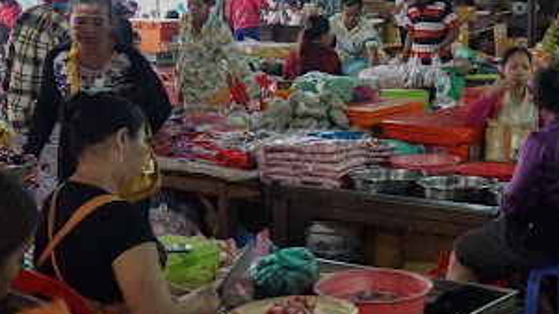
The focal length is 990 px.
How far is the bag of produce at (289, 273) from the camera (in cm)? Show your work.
Opposite edges: (249, 273), (320, 273)
True size ≈ 27.3 cm
Size in the image = 320 − 249 = 71 px
Distance from the camera = focal length × true size / size in the image = 990 × 27.3 / 71 = 380.7 cm
